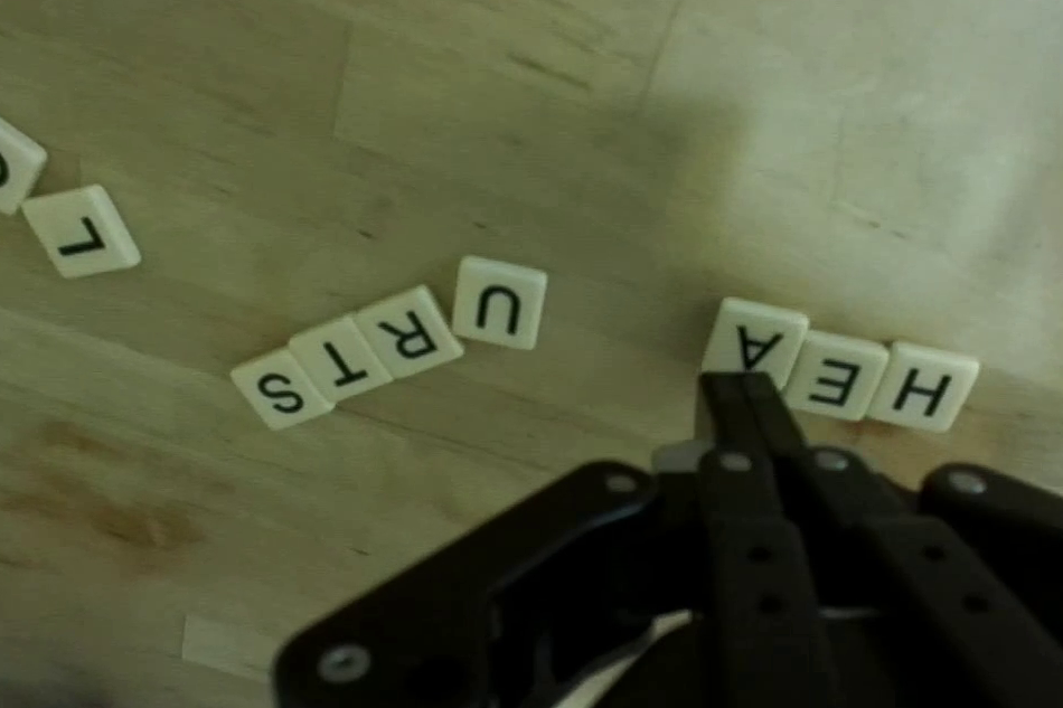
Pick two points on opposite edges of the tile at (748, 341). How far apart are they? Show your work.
Real span ≈ 2.0 cm
Endpoints: (710, 332), (798, 353)
Apparent span = √((798 − 710)² + (353 − 332)²) = 90 px
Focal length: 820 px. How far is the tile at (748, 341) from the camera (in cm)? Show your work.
Depth = focal length × real span ÷ apparent span = 820 × 2.0 ÷ 90 = 18.2 cm
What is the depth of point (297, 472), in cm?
21.4
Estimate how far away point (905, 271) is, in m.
0.167
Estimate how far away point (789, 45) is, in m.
0.147
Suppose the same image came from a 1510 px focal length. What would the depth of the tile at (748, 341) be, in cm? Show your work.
Depth = focal length × real span ÷ apparent span = 1510 × 2.0 ÷ 90 = 33.6 cm
